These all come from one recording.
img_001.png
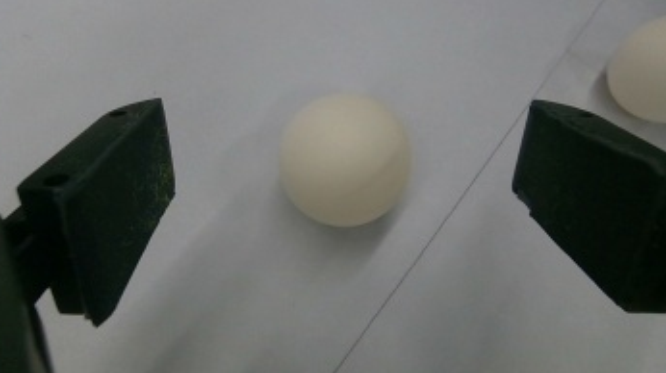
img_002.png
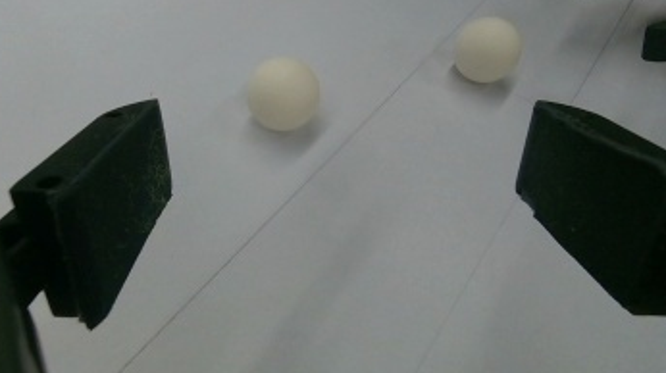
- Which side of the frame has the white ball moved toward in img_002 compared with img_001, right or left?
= right
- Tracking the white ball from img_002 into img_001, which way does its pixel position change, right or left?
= left
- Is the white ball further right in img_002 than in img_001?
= yes
